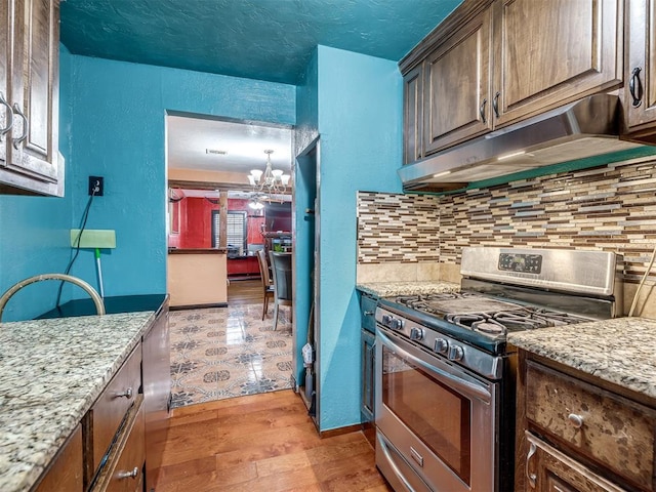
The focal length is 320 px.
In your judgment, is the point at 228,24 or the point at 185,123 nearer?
the point at 228,24

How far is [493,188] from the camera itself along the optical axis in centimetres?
179

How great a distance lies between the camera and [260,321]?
443cm

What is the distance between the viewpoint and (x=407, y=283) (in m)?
1.98

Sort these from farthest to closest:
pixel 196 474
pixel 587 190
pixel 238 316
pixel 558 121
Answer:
pixel 238 316 > pixel 196 474 > pixel 587 190 > pixel 558 121

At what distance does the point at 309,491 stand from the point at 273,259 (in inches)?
99.0

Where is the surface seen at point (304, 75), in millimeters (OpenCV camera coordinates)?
(-154, -1140, 2168)

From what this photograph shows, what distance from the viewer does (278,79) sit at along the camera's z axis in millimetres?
2289

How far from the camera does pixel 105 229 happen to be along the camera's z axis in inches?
79.0

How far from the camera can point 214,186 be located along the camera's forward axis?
5938mm

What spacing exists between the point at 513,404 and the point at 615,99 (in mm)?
984

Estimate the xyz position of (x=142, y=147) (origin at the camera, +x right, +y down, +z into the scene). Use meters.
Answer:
(-1.17, -0.63, 2.06)

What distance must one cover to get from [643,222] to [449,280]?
1.04 m

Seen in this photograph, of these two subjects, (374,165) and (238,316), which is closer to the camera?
(374,165)

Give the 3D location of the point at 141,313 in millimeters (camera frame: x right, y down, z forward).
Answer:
(-740, 267, 1291)

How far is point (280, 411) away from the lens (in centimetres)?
217

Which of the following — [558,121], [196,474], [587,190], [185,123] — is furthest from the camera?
[185,123]

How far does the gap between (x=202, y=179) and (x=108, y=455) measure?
18.4 ft

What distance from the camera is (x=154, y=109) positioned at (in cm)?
208

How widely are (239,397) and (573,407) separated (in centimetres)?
211

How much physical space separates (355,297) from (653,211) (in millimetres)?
1350

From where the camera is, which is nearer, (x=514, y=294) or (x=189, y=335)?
(x=514, y=294)

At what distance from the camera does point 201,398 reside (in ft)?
7.63
